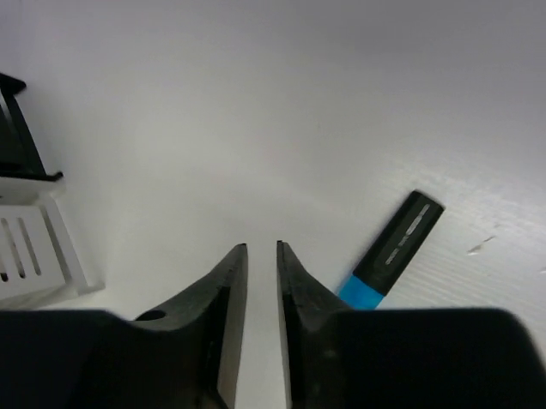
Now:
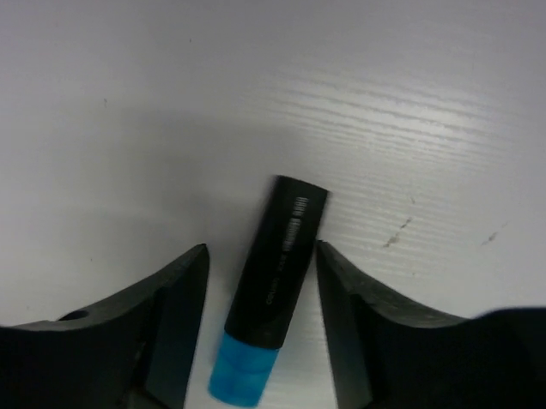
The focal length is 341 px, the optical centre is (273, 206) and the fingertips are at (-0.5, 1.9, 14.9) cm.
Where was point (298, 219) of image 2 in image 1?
[421, 216]
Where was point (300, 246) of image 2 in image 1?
[418, 235]
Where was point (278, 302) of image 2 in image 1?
[394, 263]
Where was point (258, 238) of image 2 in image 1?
[391, 224]
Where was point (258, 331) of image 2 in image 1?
[375, 278]
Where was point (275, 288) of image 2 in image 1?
[394, 254]
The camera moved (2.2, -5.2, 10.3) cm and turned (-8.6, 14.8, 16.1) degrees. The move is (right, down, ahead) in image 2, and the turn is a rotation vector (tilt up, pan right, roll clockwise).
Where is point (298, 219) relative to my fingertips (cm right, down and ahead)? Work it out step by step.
Same point in image 1: (421, 216)
Lens distortion: small
With the camera's turn undone = (421, 216) rotated by (8.6, -14.8, -16.1) degrees = (317, 139)
Parallax in y = 139 − 219 = -80 px
Pixels from centre = 139 − 206 = -67 px
Depth = (focal length × move down − pixels from centre × move ahead) / parallax = (341 × (-5.2) − (-67) × 10.3) / (-80) = (-1773.2 − (-690.1)) / (-80) = -1083.1 / (-80) = 13.5 cm
Right of the camera = (x − centre x) × depth / focal length = (298 − 273) × 13.5 / 341 = 1.0 cm
Down from the camera = (y − centre y) × depth / focal length = (219 − 206) × 13.5 / 341 = 0.5 cm
Offset = (right, down, depth) − fingertips = (1.0, 0.5, 13.5) − (-0.5, 1.9, 14.9) = (1.5, -1.4, -1.4) cm
Between the fingers? no
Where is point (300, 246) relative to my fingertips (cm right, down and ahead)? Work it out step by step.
Same point in image 1: (418, 235)
Lens distortion: small
With the camera's turn undone = (418, 235) rotated by (8.6, -14.8, -16.1) degrees = (319, 157)
Parallax in y = 157 − 246 = -89 px
Pixels from centre = 157 − 206 = -49 px
Depth = (focal length × move down − pixels from centre × move ahead) / parallax = (341 × (-5.2) − (-49) × 10.3) / (-89) = (-1773.2 − (-504.7)) / (-89) = -1268.5 / (-89) = 14.3 cm
Right of the camera = (x − centre x) × depth / focal length = (300 − 273) × 14.3 / 341 = 1.1 cm
Down from the camera = (y − centre y) × depth / focal length = (246 − 206) × 14.3 / 341 = 1.7 cm
Offset = (right, down, depth) − fingertips = (1.1, 1.7, 14.3) − (-0.5, 1.9, 14.9) = (1.6, -0.2, -0.6) cm
Between the fingers? yes
